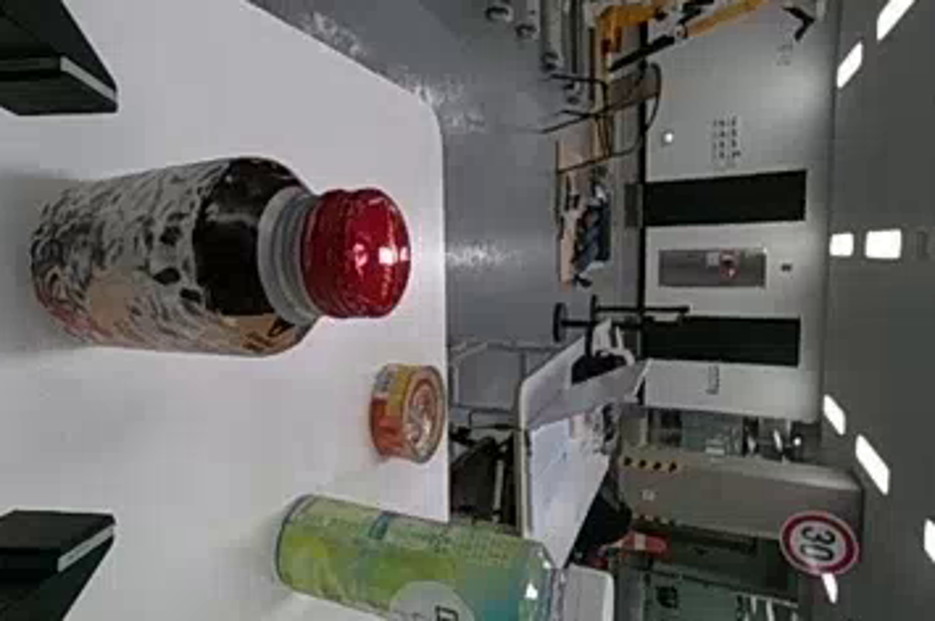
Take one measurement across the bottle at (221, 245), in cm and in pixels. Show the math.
Physical span ~ 5.7 cm
Endpoints: (221, 161), (221, 351)
Span in pixels = 351 - 161 = 190 px
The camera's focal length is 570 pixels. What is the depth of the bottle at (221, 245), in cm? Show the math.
Depth = focal length * physical span / span in pixels = 570 * 5.7 / 190 = 17.1 cm
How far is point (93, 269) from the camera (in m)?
0.183
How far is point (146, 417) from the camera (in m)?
0.254
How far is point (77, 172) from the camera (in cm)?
22.6
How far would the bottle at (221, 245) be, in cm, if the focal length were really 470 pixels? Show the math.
Depth = focal length * physical span / span in pixels = 470 * 5.7 / 190 = 14.1 cm
